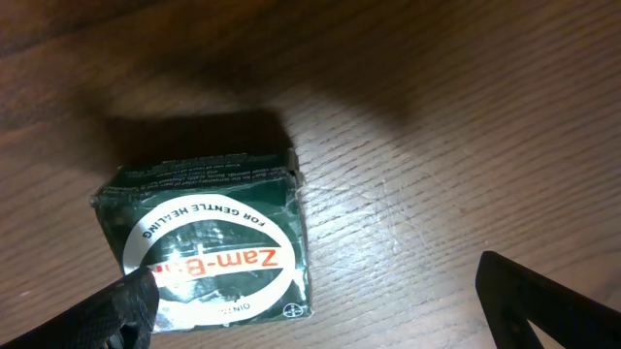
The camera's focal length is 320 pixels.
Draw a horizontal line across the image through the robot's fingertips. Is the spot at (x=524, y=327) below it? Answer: Yes.
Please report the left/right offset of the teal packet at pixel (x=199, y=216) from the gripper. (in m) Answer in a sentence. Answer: For the fingers to line up with the teal packet at pixel (x=199, y=216), the hand should shift 0.034 metres left.
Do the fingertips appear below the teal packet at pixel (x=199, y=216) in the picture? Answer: Yes.
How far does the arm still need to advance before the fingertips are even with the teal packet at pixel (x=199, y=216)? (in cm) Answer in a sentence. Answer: Measured along the approach axis, the fingertips are short of the teal packet at pixel (x=199, y=216) by 1.2 centimetres.
